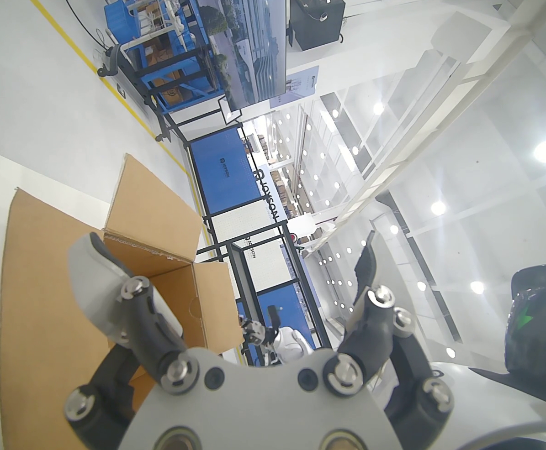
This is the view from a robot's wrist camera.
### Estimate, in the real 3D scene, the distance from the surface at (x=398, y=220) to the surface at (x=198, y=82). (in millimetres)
Close to 5291 millimetres.

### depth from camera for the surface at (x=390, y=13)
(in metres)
Roughly 3.213 metres.

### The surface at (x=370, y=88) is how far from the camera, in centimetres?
Roughly 442.3 centimetres.

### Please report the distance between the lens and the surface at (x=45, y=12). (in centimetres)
It's roughly 116.6 centimetres from the lens.

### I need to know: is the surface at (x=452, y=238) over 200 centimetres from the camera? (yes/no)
yes

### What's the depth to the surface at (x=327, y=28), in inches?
It's 116.2 inches away.

